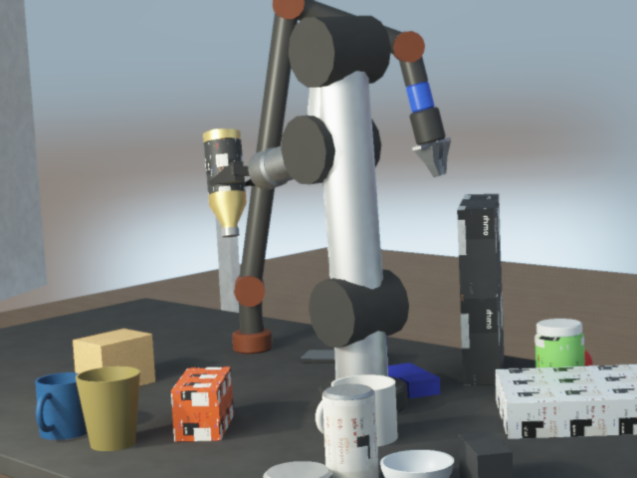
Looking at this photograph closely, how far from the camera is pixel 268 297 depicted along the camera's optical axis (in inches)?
268.16

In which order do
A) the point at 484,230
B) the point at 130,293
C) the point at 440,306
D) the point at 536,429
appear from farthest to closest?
the point at 130,293
the point at 440,306
the point at 484,230
the point at 536,429

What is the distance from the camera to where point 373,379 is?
6.237 ft

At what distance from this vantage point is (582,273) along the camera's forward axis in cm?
703.1

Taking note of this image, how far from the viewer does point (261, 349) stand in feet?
7.965

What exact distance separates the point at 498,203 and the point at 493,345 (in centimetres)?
25.4

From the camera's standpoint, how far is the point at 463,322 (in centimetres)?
211.6

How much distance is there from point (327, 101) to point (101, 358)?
1.935 feet

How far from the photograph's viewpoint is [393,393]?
6.057ft

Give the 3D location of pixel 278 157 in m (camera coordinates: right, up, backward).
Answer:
(-0.063, 0.127, -2.069)

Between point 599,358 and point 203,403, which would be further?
point 599,358

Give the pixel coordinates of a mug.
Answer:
[59,407]

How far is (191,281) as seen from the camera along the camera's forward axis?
740.3 cm

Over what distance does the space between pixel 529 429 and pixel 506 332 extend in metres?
3.933

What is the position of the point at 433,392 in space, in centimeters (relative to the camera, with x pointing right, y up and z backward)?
(18.1, -24.2, -208.3)

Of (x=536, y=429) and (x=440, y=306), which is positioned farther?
(x=440, y=306)

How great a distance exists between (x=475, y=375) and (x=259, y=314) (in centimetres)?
48.3

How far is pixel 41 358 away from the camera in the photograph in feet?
8.148
